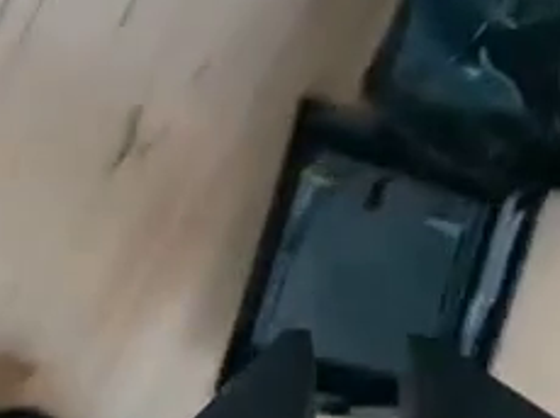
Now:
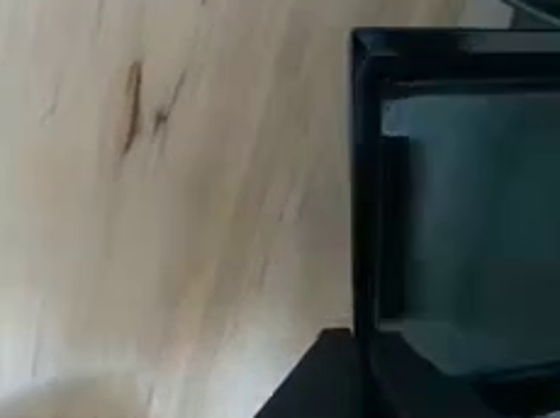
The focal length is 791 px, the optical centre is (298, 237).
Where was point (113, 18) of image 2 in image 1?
[131, 76]
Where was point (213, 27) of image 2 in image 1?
[195, 100]
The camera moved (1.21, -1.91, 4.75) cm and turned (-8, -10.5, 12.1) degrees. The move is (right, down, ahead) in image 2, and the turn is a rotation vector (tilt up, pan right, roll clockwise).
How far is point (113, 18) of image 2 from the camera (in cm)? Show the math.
Same point in image 1: (131, 76)
Lens distortion: small
Without the rotation = (131, 76) rotated by (8, 10.5, -12.1) degrees = (232, -12)
Parallax in x = 232 − 113 = 119 px
Pixels from centre = 232 − 298 = -66 px
Depth = (focal length × move right − pixels from centre × move ahead) / parallax = (791 × 1.21 − (-66) × 4.75) / 119 = (957.11 − (-313.5)) / 119 = 1270.61 / 119 = 10.7 cm
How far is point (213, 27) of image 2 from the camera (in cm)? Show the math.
Same point in image 1: (195, 100)
Lens distortion: small
Without the rotation = (195, 100) rotated by (8, 10.5, -12.1) degrees = (300, -5)
Parallax in x = 300 − 213 = 87 px
Pixels from centre = 300 − 298 = 2 px
Depth = (focal length × move right − pixels from centre × move ahead) / parallax = (791 × 1.21 − 2 × 4.75) / 87 = (957.11 − 9.5) / 87 = 947.61 / 87 = 10.9 cm
